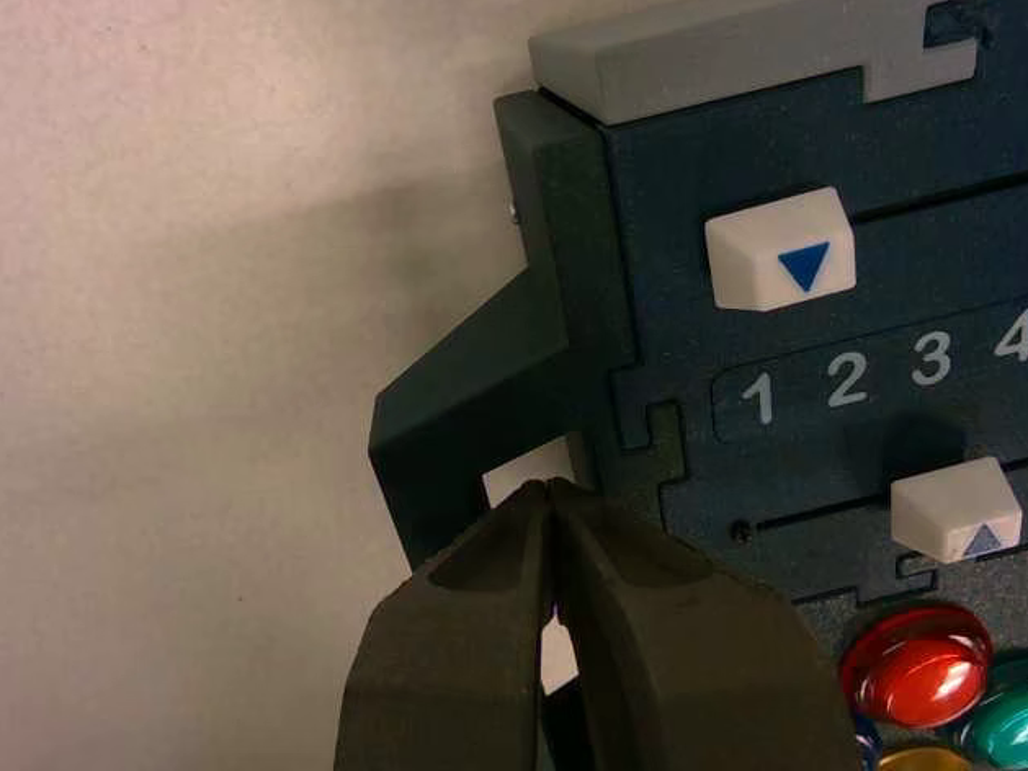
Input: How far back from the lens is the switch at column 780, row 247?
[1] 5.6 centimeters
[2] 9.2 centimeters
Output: [2]
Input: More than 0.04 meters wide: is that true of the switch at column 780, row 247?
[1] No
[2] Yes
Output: [1]
